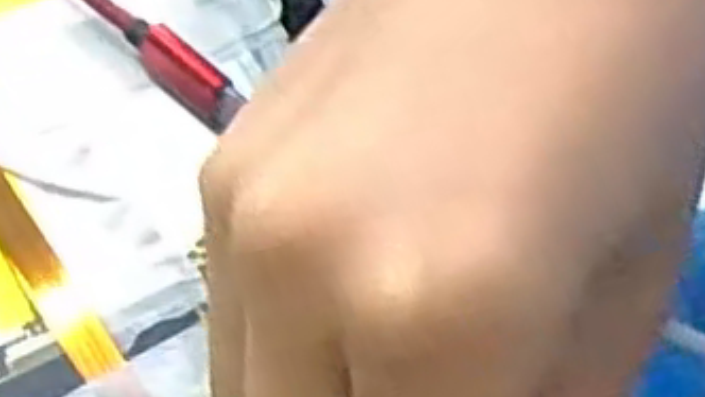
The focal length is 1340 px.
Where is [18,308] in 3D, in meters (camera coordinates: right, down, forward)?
(-0.056, 0.019, 0.225)

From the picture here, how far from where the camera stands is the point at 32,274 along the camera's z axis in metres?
0.227

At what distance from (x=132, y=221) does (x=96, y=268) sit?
0.037 ft

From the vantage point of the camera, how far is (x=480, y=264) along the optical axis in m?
0.147

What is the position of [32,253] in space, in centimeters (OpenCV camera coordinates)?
(-5.5, 0.9, 22.9)

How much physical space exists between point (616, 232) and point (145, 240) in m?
0.099

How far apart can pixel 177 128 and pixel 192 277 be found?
0.030 metres

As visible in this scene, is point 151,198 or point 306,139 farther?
point 151,198

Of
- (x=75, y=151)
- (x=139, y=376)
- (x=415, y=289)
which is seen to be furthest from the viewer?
(x=75, y=151)

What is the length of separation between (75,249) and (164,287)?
0.056ft

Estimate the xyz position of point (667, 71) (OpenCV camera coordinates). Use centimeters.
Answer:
(4.0, -1.6, 17.2)

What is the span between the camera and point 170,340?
0.221m

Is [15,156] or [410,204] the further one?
[15,156]

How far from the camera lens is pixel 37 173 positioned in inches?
9.36

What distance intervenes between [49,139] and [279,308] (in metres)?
0.100

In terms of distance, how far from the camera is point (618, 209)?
0.525 ft

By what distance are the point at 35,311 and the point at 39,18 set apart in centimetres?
6.1

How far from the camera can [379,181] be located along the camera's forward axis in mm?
156

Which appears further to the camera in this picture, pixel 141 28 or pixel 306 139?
pixel 141 28

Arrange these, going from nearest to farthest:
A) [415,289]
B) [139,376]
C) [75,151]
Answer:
[415,289], [139,376], [75,151]

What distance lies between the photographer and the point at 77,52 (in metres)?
0.251

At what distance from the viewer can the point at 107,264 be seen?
0.228 m

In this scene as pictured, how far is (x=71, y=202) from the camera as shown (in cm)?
23.5
